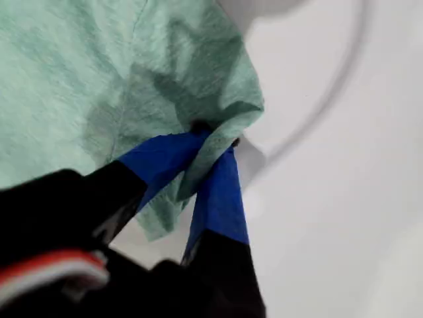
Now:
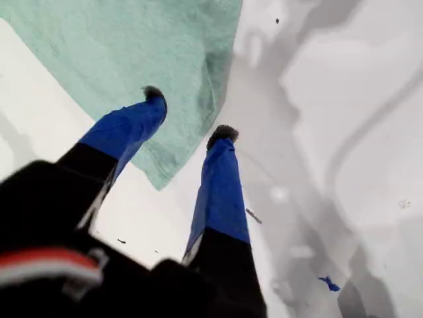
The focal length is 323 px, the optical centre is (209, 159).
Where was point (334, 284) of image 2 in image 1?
out of view
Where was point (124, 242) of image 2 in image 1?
out of view
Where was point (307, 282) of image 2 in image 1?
out of view
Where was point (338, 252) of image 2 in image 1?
out of view
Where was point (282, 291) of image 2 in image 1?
out of view
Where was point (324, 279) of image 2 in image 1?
out of view
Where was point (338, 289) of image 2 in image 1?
out of view
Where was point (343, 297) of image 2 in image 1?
out of view
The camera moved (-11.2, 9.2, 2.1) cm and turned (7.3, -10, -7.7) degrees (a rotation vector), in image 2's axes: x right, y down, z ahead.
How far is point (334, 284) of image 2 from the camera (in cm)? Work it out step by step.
Match in image 1: out of view, so can't triangulate
Depth by eye ≈ 23.5 cm
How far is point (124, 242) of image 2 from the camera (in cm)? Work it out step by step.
Match in image 1: out of view, so can't triangulate
Depth by eye ≈ 33.5 cm
